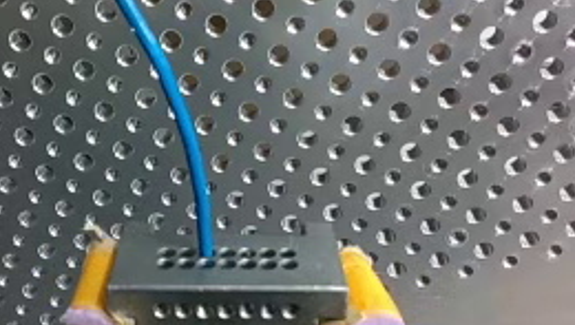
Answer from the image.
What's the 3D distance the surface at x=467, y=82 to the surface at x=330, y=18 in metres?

It comes to 0.062 meters.

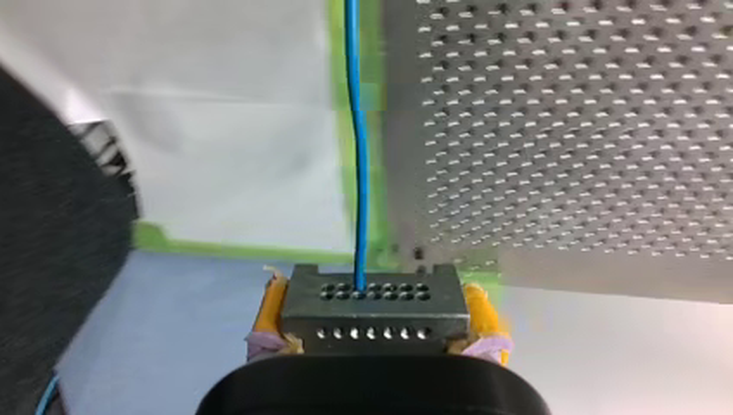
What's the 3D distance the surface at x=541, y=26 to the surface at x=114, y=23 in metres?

It comes to 0.349 meters.

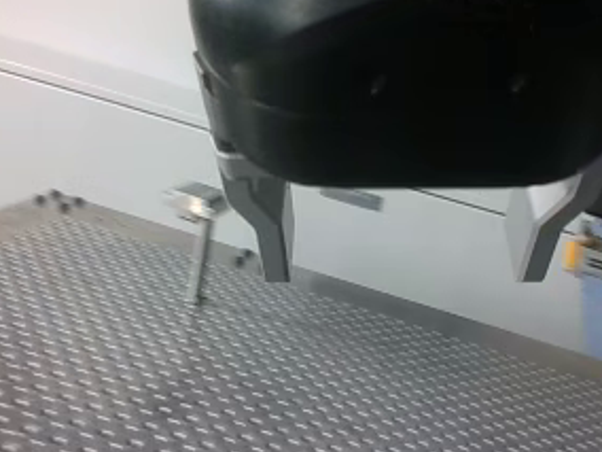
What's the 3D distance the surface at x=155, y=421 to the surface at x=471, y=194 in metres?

It comes to 0.829 meters.

